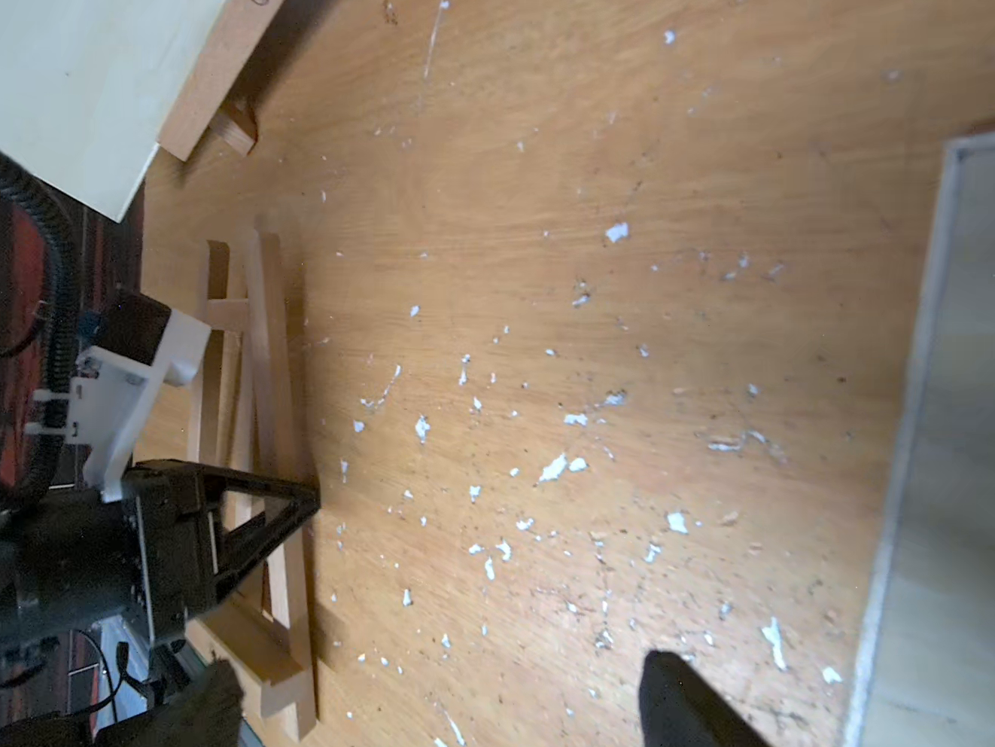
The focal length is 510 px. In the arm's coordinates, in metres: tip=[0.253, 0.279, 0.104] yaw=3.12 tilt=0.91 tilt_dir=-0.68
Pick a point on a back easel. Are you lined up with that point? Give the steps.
Back easel: at (254, 631)
Spot straight below the gripper: (644, 576)
Gap right in the picture ≈ -0.234 m
Gap up in the picture ≈ -0.078 m
Picture right, in the arm's axes = (cos(yaw), sin(yaw)) = (cos(3.12), sin(3.12)) = (-1.000, 0.022)
Picture up, in the arm's axes = (-sin(yaw), cos(yaw)) = (-0.022, -1.000)
Move = gap right × picture right + gap up × picture up = -0.234 × (-1.000, 0.022) + (-0.078) × (-0.022, -1.000) = (0.236, 0.073) m
Goal = tip + move = (0.253, 0.279) + (0.236, 0.073) = (0.489, 0.352) m
Length of the move = √(0.236² + 0.073²) = 0.247 m
Lined up (within 0.02 m)? 0.247 ≥ 0.02, so no
